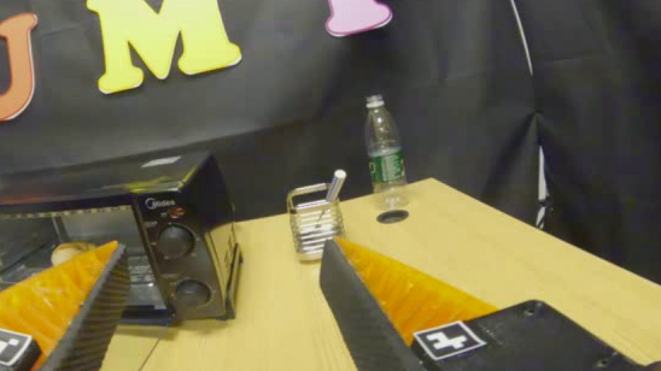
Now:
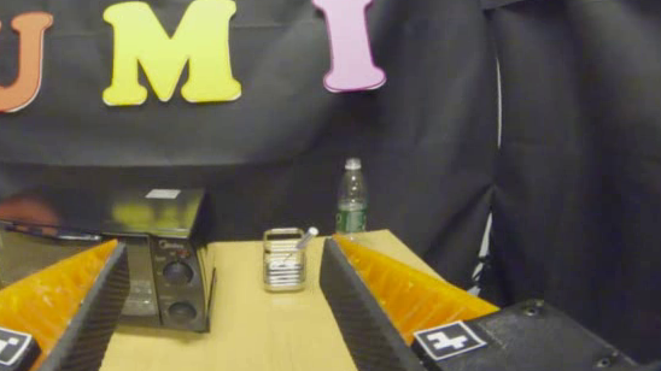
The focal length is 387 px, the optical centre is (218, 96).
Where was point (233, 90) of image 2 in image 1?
[232, 55]
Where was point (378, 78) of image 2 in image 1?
[383, 15]
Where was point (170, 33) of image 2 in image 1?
[157, 8]
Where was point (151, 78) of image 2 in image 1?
[145, 58]
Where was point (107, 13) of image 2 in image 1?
[90, 2]
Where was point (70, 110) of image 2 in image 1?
[68, 106]
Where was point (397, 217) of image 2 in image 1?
[439, 162]
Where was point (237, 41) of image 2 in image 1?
[226, 4]
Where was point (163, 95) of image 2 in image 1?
[160, 73]
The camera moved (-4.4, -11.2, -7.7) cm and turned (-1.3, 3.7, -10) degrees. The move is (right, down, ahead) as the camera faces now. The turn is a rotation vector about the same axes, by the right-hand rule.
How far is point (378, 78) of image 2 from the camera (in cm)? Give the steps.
In image 1: (383, 15)
Lens distortion: too large to triangulate
Estimated depth ≈ 94.4 cm
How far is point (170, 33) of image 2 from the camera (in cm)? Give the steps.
In image 1: (157, 8)
Lens distortion: too large to triangulate
Estimated depth ≈ 101.4 cm
